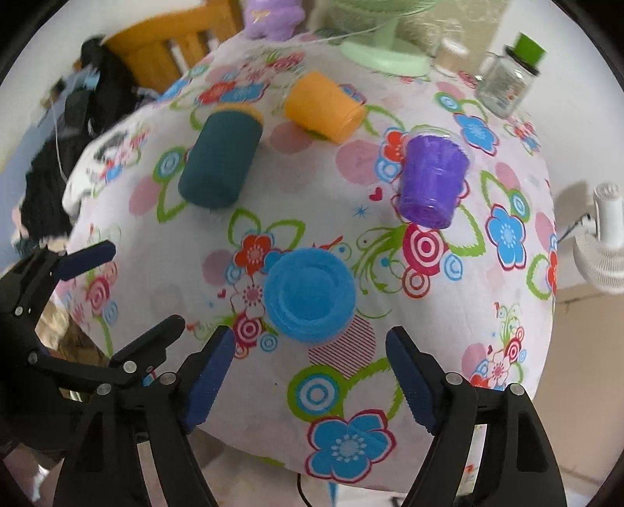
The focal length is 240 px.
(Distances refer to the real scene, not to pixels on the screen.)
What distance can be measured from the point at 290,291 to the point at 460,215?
21.3 centimetres

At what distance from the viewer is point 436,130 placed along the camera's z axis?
25.6cm

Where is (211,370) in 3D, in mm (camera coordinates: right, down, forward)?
(-40, 42, 85)

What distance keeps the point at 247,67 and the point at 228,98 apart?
9.7 centimetres

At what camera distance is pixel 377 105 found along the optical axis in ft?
0.873

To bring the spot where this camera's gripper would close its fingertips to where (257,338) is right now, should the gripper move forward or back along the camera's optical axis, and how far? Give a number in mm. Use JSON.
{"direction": "forward", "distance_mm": 75}

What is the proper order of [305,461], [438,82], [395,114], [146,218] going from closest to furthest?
[305,461]
[146,218]
[395,114]
[438,82]

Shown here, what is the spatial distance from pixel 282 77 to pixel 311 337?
373mm

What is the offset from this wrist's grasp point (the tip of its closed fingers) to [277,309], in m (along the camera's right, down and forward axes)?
(-0.020, -0.012, 0.004)

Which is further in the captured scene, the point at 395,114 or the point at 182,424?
the point at 395,114

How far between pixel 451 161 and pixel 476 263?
113 millimetres

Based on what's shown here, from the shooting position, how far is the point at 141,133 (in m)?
0.273

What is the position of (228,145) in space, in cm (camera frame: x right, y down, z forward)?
(-7.7, -11.4, 19.6)

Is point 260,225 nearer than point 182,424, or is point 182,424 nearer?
point 182,424

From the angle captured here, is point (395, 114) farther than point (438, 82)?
No

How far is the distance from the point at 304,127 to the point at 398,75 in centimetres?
22.1

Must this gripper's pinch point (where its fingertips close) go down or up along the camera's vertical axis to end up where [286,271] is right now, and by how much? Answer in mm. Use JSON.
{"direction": "up", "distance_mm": 34}

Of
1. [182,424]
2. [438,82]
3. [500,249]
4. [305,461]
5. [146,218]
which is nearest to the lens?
[182,424]

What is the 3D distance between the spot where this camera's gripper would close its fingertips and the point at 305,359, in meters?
0.084

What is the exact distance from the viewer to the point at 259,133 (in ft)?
0.736

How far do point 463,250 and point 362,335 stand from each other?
0.461ft

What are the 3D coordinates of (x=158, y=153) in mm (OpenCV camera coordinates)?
(-214, -160, 260)

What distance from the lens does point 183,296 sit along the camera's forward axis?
215 millimetres

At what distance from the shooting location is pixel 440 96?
27.5 centimetres

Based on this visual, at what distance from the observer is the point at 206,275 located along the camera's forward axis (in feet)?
0.718

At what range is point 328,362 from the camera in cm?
19.8

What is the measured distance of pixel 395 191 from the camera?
23.5 centimetres
